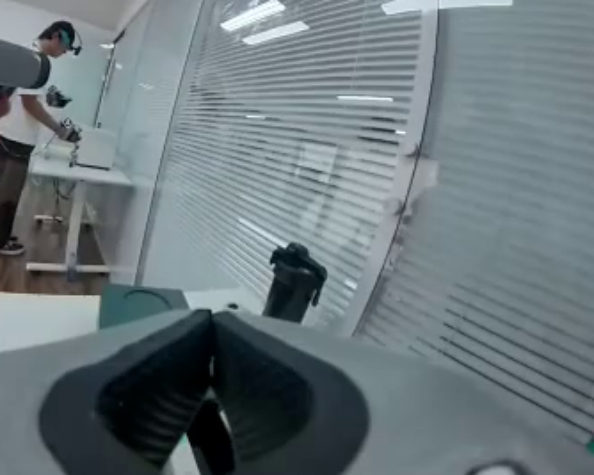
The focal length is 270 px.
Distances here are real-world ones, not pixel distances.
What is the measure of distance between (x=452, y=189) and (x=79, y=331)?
2.175 ft

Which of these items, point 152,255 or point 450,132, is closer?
point 450,132

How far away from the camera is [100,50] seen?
2789mm

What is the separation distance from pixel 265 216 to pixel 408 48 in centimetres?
53.4

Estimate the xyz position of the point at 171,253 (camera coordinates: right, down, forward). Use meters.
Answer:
(-0.546, 0.087, 1.113)

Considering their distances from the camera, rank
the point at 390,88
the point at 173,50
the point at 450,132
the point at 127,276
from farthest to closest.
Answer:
1. the point at 127,276
2. the point at 173,50
3. the point at 390,88
4. the point at 450,132

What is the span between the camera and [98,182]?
1.30 m

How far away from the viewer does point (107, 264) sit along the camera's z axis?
6.047 ft

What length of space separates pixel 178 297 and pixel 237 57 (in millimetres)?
885

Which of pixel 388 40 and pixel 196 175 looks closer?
pixel 388 40

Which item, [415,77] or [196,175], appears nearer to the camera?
[415,77]

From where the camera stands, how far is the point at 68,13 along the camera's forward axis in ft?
7.10

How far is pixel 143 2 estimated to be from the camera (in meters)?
1.81

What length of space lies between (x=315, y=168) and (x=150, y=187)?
1097 millimetres

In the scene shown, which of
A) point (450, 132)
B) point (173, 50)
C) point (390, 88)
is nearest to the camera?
point (450, 132)

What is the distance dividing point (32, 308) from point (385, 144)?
72.4cm

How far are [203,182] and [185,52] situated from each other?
0.82m

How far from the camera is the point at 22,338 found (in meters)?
0.25

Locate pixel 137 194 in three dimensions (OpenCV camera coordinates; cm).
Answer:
(-98.0, -24.5, 145.7)

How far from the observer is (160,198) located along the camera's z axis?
1225 millimetres

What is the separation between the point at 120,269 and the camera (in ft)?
5.26

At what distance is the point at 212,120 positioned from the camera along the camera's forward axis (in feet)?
3.09

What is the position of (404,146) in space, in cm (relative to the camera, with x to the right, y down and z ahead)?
(21.3, -16.4, 51.2)
